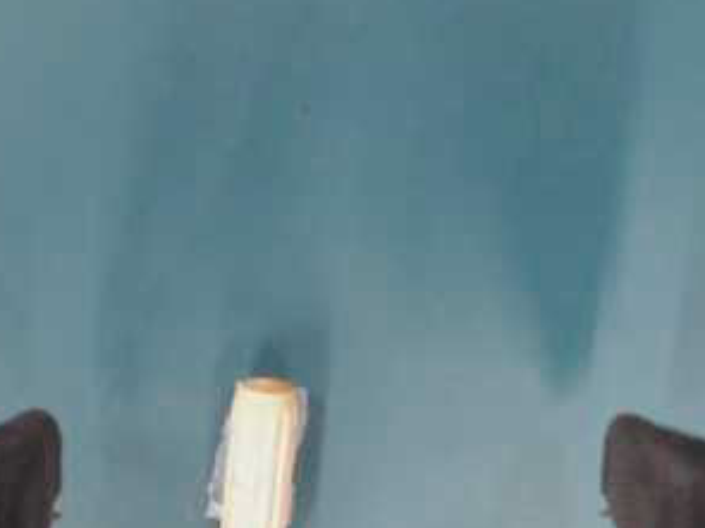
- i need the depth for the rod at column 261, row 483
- 0.180 metres
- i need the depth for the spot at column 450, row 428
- 0.192 metres
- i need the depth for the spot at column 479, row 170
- 0.183 metres
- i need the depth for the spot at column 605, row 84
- 0.184 metres
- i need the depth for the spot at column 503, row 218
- 0.186 metres
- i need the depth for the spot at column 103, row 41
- 0.180 metres
